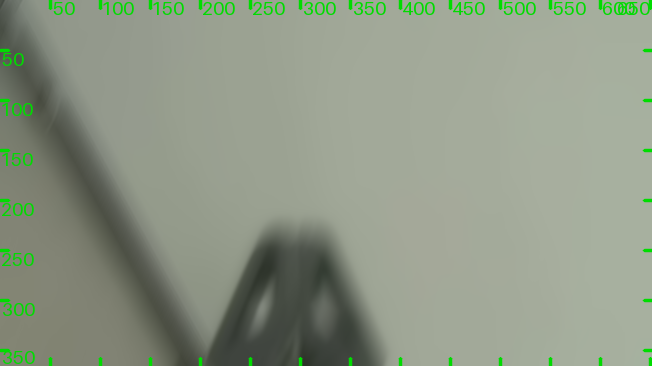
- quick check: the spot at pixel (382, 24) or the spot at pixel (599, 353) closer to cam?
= spot at pixel (382, 24)
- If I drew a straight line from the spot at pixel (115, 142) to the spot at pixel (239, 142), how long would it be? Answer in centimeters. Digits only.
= 15.7
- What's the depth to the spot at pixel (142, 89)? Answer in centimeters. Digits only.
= 68.7
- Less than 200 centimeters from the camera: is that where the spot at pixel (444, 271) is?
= yes
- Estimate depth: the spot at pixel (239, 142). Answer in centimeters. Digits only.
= 70.8
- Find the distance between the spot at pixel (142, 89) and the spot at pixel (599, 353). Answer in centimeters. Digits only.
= 67.2
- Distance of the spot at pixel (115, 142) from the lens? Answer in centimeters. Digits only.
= 72.6
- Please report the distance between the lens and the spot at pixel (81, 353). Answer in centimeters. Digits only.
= 73.7
